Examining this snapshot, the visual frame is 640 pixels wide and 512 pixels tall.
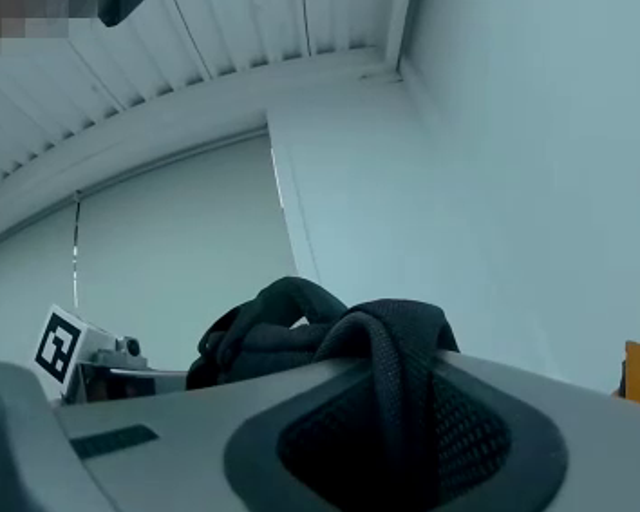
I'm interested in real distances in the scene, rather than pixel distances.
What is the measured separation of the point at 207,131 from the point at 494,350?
1.980 metres

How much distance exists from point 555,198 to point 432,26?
1.071 m

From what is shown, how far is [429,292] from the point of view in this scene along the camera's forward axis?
4.029 feet

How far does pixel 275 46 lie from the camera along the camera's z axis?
1338mm

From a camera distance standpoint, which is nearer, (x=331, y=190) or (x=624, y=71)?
(x=624, y=71)

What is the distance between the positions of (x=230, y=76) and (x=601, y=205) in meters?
1.927

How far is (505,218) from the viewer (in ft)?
3.319

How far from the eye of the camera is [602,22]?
0.272 metres

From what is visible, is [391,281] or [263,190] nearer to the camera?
[391,281]

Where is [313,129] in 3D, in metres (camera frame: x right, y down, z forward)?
(-0.060, -0.696, 1.453)

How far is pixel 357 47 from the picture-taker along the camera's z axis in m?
1.405

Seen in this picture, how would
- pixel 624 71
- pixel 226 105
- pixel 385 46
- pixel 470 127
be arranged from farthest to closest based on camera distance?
1. pixel 226 105
2. pixel 385 46
3. pixel 470 127
4. pixel 624 71

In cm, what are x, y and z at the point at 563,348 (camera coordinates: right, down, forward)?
(98.8, 44.1, 84.6)

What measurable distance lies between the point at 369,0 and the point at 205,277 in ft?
5.780

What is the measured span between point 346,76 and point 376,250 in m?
1.070

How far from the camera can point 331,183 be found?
1382mm

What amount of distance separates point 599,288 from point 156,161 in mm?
2394

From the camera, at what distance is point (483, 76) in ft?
2.680

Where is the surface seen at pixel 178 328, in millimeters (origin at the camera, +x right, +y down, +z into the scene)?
(-814, 412, 1575)

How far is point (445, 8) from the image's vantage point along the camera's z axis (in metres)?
0.851

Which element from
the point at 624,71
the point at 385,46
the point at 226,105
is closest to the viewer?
the point at 624,71

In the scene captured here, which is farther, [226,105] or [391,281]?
[226,105]

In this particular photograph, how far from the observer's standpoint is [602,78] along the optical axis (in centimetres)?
34.9
